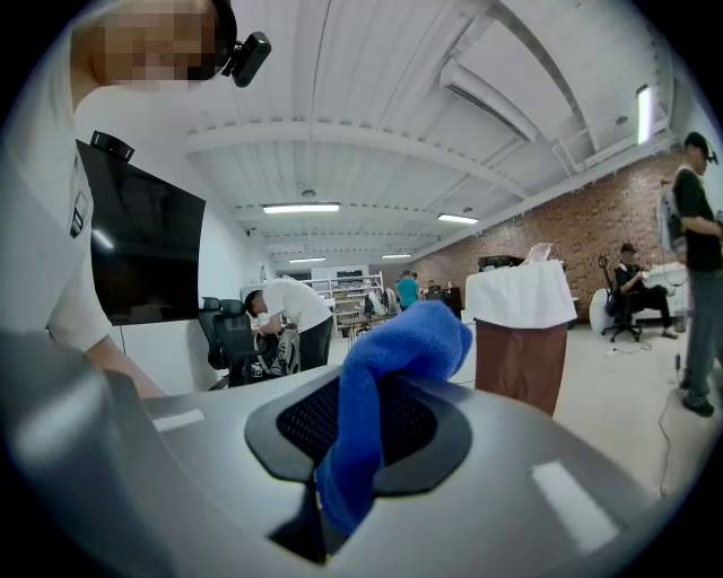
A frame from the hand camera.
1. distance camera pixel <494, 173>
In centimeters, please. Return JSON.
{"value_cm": 227.7}
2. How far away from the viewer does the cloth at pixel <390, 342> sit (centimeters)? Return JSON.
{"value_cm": 8.4}
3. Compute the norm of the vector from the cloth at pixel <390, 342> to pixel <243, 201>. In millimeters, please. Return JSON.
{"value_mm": 3586}
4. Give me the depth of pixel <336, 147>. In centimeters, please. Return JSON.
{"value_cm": 184.9}
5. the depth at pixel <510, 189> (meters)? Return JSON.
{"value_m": 2.491}
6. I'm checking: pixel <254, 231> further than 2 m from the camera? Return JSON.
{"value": true}
